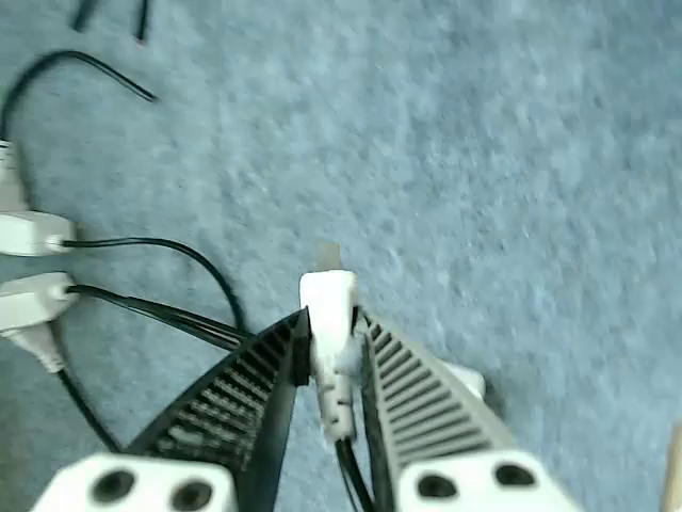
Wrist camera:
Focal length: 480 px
If I'm looking through this camera, how far away is pixel [309, 148] in cm?
22.3
does the plug @ [327, 299] exceed 5.5 cm in distance from the camera
Yes or no?
Yes.
The plug @ [327, 299] is how far from pixel [610, 72] in cm?
14.2
Distance from camera to pixel [334, 109]: does it exceed 50 cm? Yes or no?
No.
What depth would a depth sensor at the camera report for pixel [436, 381] in cm?
9.9
Would pixel [149, 446] be farther from the viewpoint than pixel [553, 128]? Yes or no?
No.
Distance, pixel [309, 148] to pixel [590, 468] in cm?
19.7
